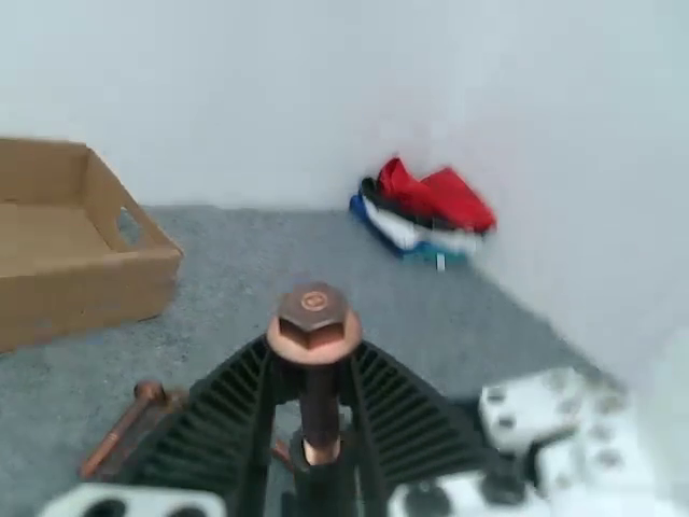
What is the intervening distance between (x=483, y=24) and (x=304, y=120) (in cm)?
33.4

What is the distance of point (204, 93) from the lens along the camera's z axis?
1.739ft

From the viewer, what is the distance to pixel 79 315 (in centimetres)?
34.5

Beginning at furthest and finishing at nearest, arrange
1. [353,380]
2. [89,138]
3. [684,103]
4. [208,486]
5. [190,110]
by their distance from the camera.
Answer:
1. [684,103]
2. [190,110]
3. [89,138]
4. [353,380]
5. [208,486]

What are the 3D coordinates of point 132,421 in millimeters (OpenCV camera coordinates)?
(-135, 104, 313)

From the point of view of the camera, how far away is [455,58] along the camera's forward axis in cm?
74.7

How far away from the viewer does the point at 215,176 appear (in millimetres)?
601

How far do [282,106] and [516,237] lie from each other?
0.402m

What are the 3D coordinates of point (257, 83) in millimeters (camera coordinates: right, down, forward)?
(-99, -203, 564)

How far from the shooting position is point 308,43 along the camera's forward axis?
0.575 meters

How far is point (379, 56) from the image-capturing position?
652 mm

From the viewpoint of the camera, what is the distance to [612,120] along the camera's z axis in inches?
25.01

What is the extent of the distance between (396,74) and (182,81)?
314mm

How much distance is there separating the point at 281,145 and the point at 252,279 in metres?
0.211

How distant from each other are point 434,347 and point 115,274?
342 millimetres

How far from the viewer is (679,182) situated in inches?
23.07

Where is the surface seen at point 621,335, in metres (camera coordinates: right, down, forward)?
(0.370, 0.102, 0.650)

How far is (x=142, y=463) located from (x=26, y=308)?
0.286 metres

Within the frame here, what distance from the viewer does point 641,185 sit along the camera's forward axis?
0.617m

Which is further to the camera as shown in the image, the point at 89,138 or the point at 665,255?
the point at 665,255

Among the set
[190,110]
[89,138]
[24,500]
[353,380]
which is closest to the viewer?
[353,380]

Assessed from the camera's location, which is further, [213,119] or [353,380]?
[213,119]
